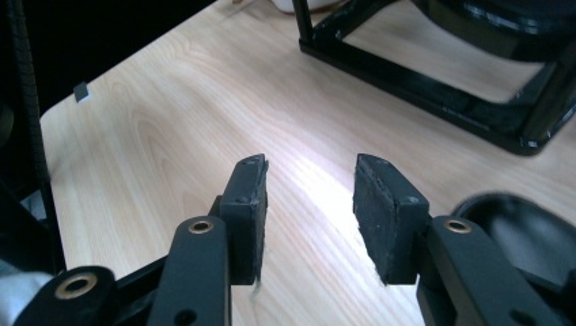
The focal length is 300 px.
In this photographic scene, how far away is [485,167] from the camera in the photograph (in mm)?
223

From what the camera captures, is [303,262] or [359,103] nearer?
[303,262]

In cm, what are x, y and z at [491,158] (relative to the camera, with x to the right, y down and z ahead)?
(15.7, -0.3, 22.6)

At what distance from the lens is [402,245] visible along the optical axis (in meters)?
0.07

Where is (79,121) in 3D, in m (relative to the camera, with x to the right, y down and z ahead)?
(-0.292, -0.058, 0.412)

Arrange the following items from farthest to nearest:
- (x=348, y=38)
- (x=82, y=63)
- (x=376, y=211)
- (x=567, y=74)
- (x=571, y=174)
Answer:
(x=82, y=63) → (x=348, y=38) → (x=571, y=174) → (x=567, y=74) → (x=376, y=211)

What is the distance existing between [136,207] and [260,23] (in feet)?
0.99

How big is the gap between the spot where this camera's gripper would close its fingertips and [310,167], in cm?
15.4

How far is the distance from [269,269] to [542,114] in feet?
0.71

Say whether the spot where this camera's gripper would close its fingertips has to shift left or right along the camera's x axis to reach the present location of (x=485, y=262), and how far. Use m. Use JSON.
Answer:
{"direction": "right", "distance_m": 0.030}

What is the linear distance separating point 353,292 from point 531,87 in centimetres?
21.9

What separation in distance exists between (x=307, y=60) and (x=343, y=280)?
0.25 meters

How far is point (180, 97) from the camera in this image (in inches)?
14.94

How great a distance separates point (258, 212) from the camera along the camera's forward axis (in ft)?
0.25

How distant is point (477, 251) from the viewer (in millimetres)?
60

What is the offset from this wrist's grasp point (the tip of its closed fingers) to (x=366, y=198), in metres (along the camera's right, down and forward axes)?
(0.016, 0.005, -0.020)

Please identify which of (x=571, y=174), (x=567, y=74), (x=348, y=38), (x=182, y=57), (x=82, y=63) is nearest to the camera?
(x=567, y=74)

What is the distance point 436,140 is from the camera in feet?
0.81

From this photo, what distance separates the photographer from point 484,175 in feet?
0.72

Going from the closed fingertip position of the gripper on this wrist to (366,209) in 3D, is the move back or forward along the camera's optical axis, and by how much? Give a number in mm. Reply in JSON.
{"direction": "back", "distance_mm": 20}

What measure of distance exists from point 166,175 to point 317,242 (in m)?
0.18

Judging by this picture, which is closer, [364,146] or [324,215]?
[324,215]

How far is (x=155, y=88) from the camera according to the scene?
0.41 meters

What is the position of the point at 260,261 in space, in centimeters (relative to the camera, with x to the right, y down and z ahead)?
(-0.7, 2.7, 8.2)

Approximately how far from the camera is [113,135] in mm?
372

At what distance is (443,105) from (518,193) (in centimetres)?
8.9
